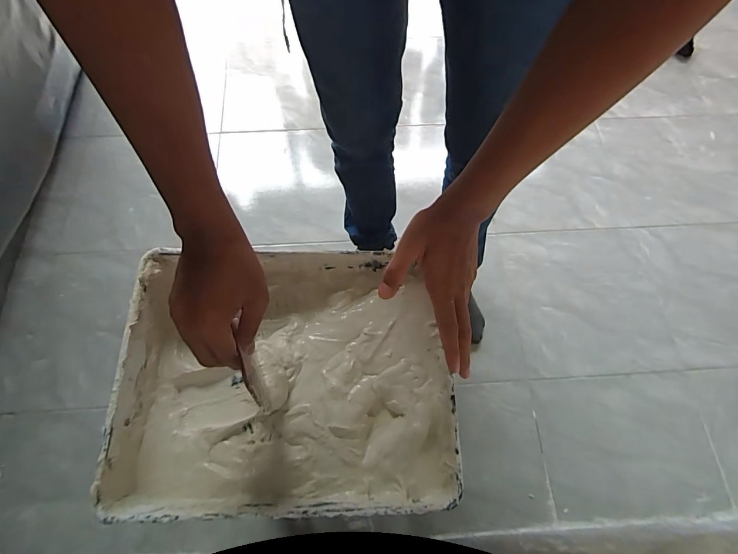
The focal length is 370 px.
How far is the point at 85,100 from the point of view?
3.625ft

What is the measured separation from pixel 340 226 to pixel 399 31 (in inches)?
22.15

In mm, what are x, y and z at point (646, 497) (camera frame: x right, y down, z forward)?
(586, 465, 778)

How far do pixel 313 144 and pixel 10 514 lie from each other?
1107mm

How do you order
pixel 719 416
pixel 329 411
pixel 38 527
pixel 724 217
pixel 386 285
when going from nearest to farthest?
pixel 386 285, pixel 329 411, pixel 38 527, pixel 719 416, pixel 724 217

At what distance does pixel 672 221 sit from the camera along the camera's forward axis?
3.332ft

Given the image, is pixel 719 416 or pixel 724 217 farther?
pixel 724 217

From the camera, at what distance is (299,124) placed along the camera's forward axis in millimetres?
1142

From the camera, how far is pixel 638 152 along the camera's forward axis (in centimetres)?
112.6

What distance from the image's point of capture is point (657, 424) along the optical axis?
833mm

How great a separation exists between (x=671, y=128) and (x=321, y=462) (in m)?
1.415

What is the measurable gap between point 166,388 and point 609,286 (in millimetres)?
1009

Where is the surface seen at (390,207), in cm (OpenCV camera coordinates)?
(4.7, -15.2, 80.5)

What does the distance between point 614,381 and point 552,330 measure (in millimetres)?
168

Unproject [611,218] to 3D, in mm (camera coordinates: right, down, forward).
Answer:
(676, -163, 1028)

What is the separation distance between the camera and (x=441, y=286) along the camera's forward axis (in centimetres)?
35.0

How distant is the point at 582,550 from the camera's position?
622 millimetres

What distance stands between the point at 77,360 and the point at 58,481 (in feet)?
0.824

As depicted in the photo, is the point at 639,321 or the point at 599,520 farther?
the point at 639,321

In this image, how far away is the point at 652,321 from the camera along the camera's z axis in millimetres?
930

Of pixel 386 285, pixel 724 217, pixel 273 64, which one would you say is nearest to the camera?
pixel 386 285

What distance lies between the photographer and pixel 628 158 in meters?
1.115

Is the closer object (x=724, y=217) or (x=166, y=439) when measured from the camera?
(x=166, y=439)
